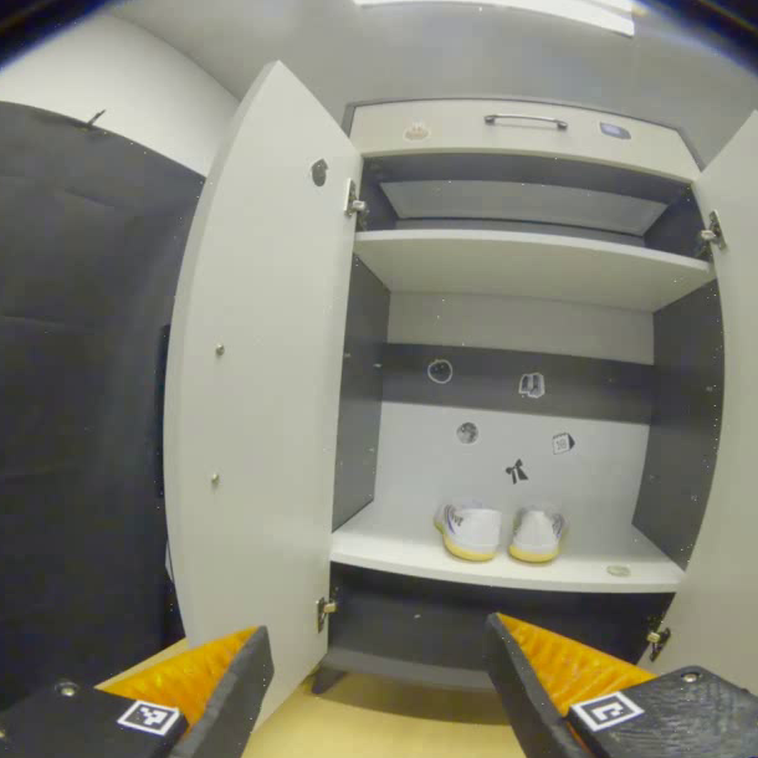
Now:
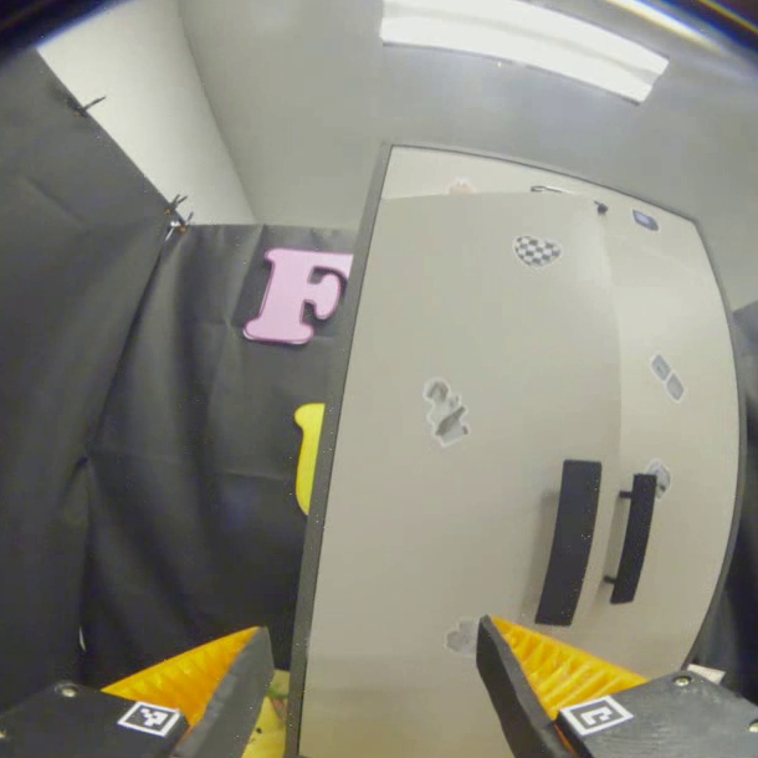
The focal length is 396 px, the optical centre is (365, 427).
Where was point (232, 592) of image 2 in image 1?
hidden
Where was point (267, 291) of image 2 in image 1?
hidden
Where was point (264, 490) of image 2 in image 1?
hidden
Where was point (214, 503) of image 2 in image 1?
hidden
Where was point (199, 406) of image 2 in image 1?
hidden
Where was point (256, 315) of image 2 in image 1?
hidden
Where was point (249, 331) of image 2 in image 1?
hidden
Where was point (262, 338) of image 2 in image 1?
hidden
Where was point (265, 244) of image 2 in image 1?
hidden
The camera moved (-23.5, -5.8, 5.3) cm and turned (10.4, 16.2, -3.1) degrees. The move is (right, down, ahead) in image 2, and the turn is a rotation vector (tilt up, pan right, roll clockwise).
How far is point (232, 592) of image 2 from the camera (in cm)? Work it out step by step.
In image 1: hidden, so can't triangulate
Depth ≈ 58.9 cm
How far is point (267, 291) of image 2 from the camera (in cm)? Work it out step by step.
In image 1: hidden, so can't triangulate
Depth ≈ 60.7 cm
